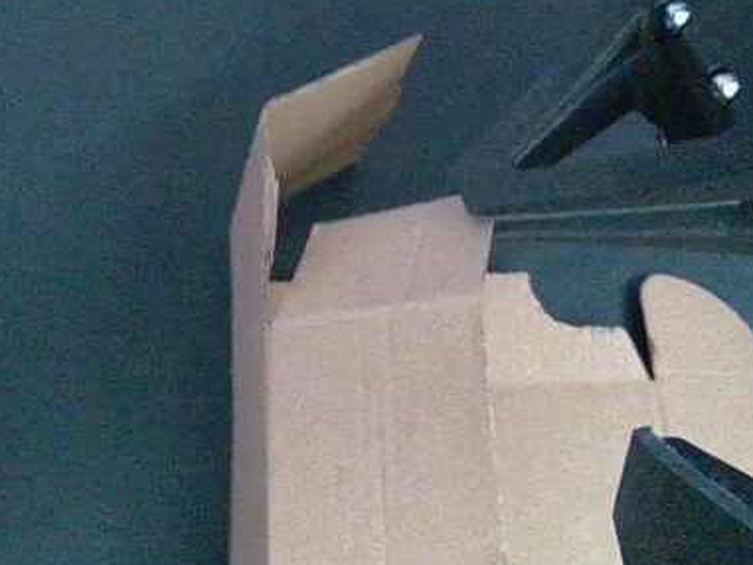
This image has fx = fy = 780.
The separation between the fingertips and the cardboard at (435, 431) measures 9.8 centimeters.
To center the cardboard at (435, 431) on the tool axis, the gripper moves 3.6 centimeters right and 5.6 centimeters down.
